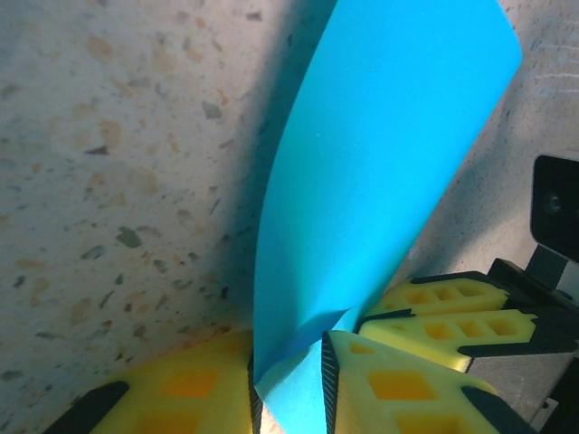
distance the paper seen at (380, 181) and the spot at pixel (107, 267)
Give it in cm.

~7.7 cm

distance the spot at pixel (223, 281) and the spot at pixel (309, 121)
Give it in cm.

~4.1 cm

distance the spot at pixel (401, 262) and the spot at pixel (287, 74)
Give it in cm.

~10.8 cm

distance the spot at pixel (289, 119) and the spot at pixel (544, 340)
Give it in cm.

~11.8 cm

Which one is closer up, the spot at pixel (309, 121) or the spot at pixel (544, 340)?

the spot at pixel (309, 121)

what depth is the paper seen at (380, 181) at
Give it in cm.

~10.6 cm

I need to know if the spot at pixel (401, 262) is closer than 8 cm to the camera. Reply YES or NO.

NO

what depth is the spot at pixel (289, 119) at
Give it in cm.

~7.2 cm

